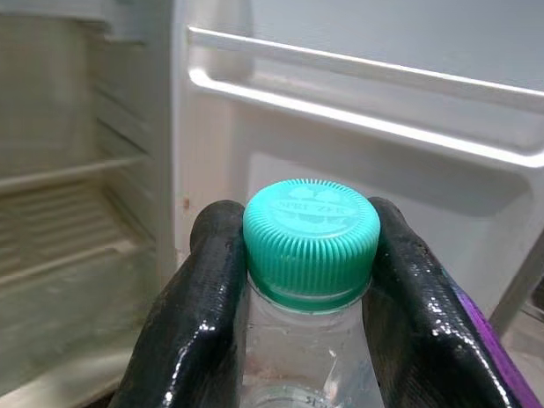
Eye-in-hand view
Which is nearest the camera out of the surface at column 318, row 72 and the teal ribbed cap at column 312, row 234? Answer in JSON.
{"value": "teal ribbed cap at column 312, row 234"}
What's the distance from my viewpoint to the surface at column 415, row 237, in cm? Round it. Answer in JSON.
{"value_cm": 7}
Okay, how far behind the surface at column 495, row 302 does the surface at column 194, row 61 sit, in cm? Round it. Answer in JSON.
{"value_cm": 6}
Is the surface at column 298, row 105 farther from the camera than the surface at column 209, row 250? Answer in JSON.
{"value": true}
I want to know how far the surface at column 158, row 301 is from the camera. Answer in cm. Round it. Answer in JSON.
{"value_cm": 6}
How far does the surface at column 318, row 72 sit from the surface at column 298, row 105, in cm? Round it. Answer in JSON.
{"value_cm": 4}
